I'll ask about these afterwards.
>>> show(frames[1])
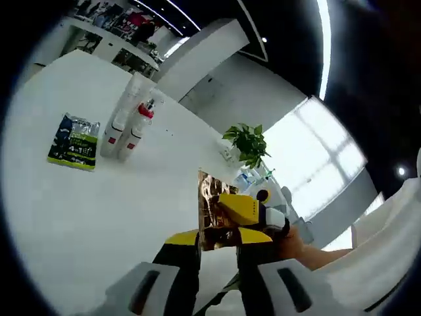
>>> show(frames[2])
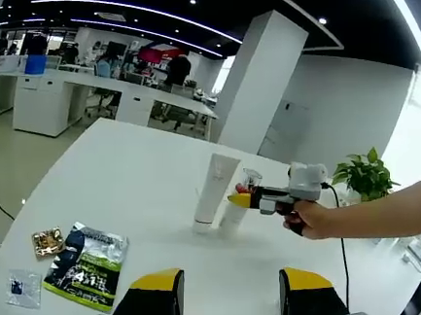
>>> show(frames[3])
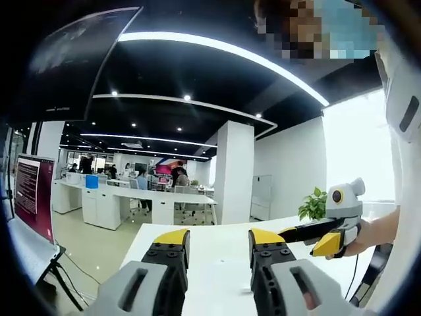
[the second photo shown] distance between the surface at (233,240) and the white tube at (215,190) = 0.5 feet.
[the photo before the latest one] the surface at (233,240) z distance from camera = 1.5 feet.
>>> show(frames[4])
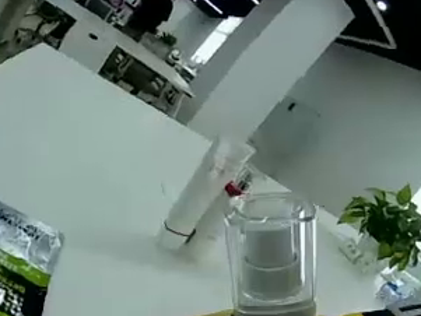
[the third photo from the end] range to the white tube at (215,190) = 1.3 feet.
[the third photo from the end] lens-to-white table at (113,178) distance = 1.7 feet.
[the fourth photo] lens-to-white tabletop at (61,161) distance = 1.4 feet.
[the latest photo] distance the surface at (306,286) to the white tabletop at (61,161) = 1.4 feet.
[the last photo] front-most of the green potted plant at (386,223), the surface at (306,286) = The surface at (306,286).
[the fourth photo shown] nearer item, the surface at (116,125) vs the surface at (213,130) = The surface at (116,125).
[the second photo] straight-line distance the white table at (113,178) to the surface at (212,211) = 1.0 feet.
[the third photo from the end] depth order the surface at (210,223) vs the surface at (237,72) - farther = The surface at (237,72).
